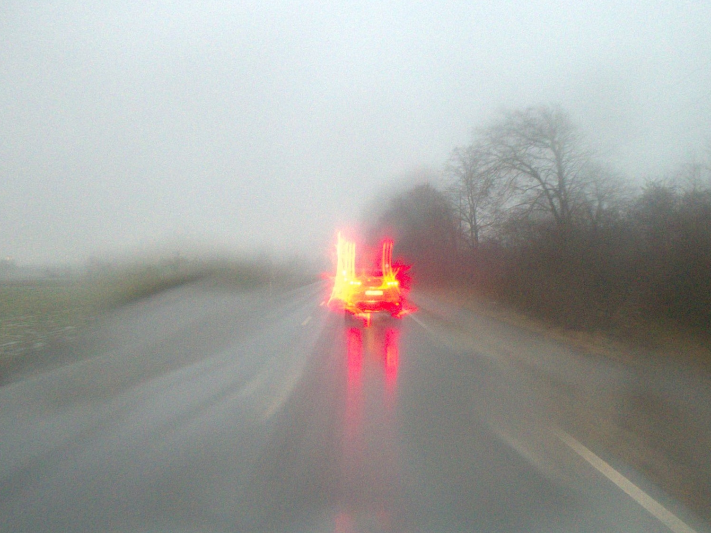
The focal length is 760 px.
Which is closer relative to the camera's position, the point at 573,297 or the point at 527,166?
the point at 573,297

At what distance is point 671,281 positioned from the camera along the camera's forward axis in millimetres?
15960

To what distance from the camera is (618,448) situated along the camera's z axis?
23.7 ft

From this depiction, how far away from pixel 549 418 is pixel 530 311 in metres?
22.2

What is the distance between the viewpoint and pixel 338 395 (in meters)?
9.47

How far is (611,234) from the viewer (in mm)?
22222

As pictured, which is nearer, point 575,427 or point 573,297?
point 575,427

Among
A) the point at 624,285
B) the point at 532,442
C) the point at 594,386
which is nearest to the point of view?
the point at 532,442

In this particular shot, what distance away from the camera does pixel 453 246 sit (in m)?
57.5

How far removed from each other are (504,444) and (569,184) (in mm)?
34800

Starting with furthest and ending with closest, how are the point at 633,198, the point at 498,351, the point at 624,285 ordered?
the point at 633,198 > the point at 624,285 > the point at 498,351

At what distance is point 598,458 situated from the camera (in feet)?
20.9

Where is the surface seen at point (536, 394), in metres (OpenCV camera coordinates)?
(2.42, 1.64, 10.15)

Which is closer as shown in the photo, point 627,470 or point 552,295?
point 627,470

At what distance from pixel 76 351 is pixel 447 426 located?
11.6m

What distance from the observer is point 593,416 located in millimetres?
8902

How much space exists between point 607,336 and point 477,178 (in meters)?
23.3

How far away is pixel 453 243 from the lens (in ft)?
188

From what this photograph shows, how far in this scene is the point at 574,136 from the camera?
38813mm

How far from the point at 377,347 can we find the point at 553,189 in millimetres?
21266

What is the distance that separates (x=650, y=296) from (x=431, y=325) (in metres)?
6.40

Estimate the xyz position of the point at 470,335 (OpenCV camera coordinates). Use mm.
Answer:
(2854, 1634, 18874)

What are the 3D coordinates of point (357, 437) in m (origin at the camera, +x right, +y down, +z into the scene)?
(0.02, 1.50, 7.04)
